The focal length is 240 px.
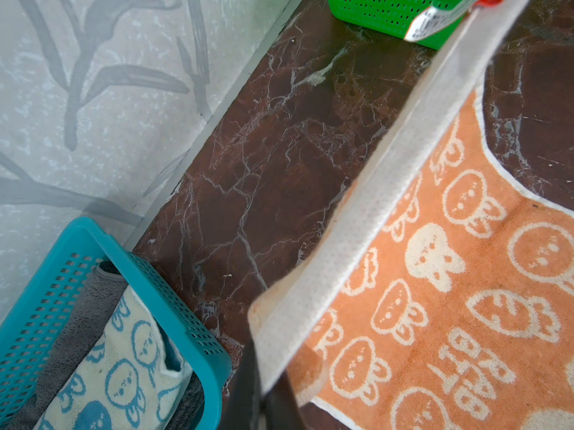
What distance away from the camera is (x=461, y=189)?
9.58 inches

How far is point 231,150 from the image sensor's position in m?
0.35

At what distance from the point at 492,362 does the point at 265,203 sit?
0.26 meters

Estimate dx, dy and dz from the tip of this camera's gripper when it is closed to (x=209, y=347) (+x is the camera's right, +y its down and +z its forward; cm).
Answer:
(-7.3, 8.1, 15.7)

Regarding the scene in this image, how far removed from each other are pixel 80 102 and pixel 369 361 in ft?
1.28

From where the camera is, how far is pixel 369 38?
1.100 ft

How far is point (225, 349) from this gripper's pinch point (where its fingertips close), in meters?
0.23

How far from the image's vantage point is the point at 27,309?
25.6cm

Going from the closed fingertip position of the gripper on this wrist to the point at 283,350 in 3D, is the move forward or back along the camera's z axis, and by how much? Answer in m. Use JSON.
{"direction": "back", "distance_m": 0.021}

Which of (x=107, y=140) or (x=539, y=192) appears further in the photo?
(x=107, y=140)

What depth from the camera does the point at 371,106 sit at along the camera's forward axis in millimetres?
312

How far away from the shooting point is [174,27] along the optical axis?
0.966 ft

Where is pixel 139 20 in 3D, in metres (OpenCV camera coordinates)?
(-0.170, -0.209, 0.261)

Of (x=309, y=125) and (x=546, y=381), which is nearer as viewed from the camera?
(x=546, y=381)

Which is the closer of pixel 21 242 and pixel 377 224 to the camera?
pixel 377 224

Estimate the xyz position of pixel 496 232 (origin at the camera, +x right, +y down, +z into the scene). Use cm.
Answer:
(19.3, 1.5, 24.6)

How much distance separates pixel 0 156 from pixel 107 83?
0.13 m

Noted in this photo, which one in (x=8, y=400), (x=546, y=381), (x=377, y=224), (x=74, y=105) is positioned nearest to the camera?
(x=377, y=224)

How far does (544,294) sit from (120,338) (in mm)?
422

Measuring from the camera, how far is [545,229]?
240 millimetres

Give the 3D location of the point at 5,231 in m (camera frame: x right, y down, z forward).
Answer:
(-0.329, 0.018, 0.250)

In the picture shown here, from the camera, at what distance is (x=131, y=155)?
0.33m

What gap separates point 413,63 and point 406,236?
0.21 meters

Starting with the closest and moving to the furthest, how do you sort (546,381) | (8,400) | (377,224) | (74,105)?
(377,224), (546,381), (74,105), (8,400)

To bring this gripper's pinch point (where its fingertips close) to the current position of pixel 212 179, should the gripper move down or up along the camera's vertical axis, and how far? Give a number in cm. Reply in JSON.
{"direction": "up", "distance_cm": 9.9}

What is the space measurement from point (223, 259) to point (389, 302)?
0.650 ft

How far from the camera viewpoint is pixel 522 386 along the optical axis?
0.22 metres
